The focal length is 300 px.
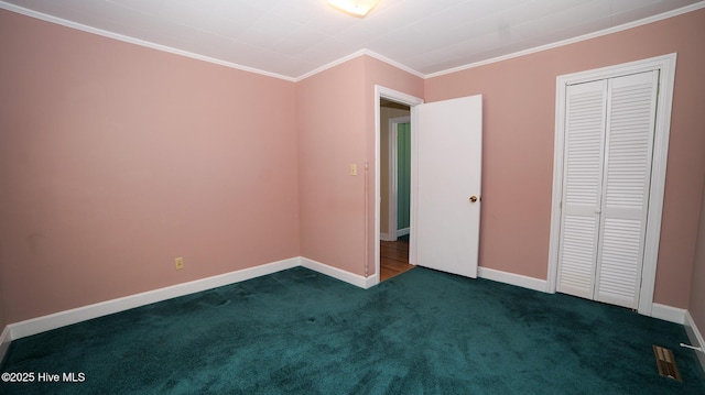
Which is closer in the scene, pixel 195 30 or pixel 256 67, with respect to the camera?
pixel 195 30

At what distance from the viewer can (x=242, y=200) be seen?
133 inches

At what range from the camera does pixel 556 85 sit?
9.20 ft

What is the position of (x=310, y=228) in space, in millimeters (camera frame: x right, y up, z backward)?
(-535, -389, -3771)

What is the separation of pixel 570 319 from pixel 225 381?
2.65 meters

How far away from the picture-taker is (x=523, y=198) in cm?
309

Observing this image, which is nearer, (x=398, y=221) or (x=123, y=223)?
(x=123, y=223)

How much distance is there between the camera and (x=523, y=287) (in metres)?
3.11

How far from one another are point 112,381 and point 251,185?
2080mm

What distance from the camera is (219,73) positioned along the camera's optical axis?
312 centimetres

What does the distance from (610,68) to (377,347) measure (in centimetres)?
299

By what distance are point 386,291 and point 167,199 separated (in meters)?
2.33

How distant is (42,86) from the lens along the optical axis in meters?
2.25

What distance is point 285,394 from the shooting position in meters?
1.68

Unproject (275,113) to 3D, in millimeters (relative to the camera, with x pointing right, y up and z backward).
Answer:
(-919, 1005, -3588)

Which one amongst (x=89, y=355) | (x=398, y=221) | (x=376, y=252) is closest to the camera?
(x=89, y=355)

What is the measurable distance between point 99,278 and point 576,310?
162 inches

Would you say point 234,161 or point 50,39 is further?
point 234,161

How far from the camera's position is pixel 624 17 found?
2320mm

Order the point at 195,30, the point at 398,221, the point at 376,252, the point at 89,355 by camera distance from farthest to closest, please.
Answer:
the point at 398,221 > the point at 376,252 > the point at 195,30 > the point at 89,355

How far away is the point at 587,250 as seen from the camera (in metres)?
2.77

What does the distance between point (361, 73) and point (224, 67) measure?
1459mm

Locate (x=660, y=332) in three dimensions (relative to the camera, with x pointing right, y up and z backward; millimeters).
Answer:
(2314, -1018, -2246)
